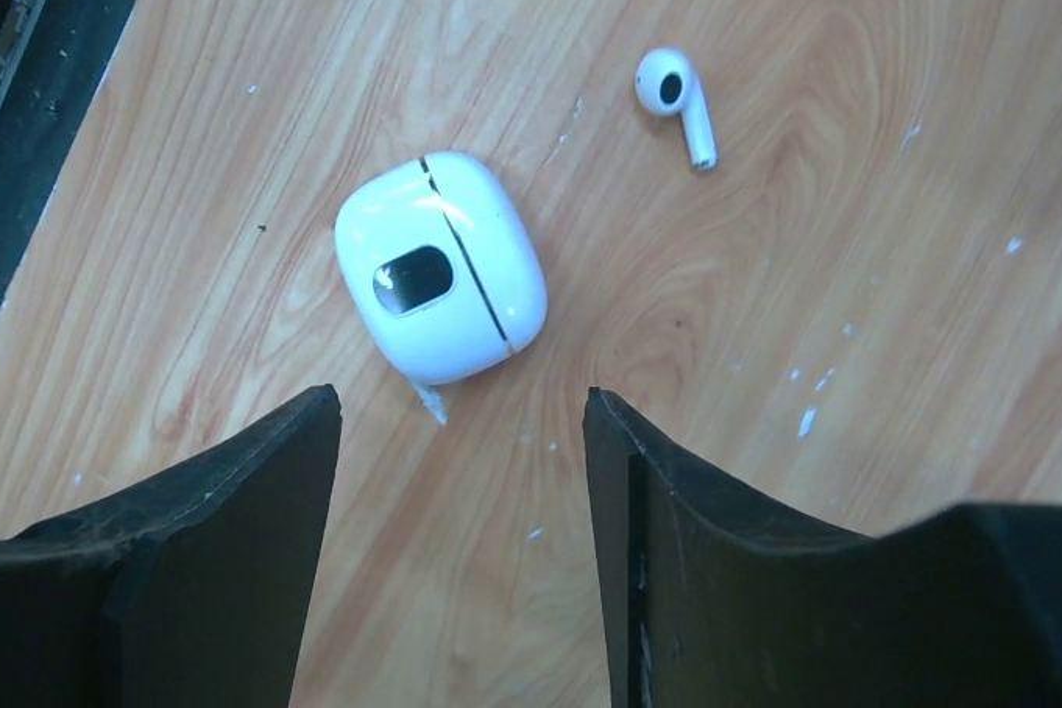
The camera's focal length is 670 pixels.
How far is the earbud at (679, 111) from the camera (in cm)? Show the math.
Physical size ≈ 3.3 cm
Opposite edges: (650, 52), (709, 169)
Size in the image = √((709 − 650)² + (169 − 52)²) = 131 px
Distance from the camera = focal length × physical size / size in the image = 670 × 3.3 / 131 = 16.9 cm
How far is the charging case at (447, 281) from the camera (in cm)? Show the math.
Physical size ≈ 5.2 cm
Opposite edges: (392, 169), (489, 365)
Size in the image = √((489 − 392)² + (365 − 169)²) = 219 px
Distance from the camera = focal length × physical size / size in the image = 670 × 5.2 / 219 = 15.9 cm
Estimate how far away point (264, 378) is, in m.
0.183
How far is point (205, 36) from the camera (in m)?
0.177
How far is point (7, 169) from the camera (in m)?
0.200
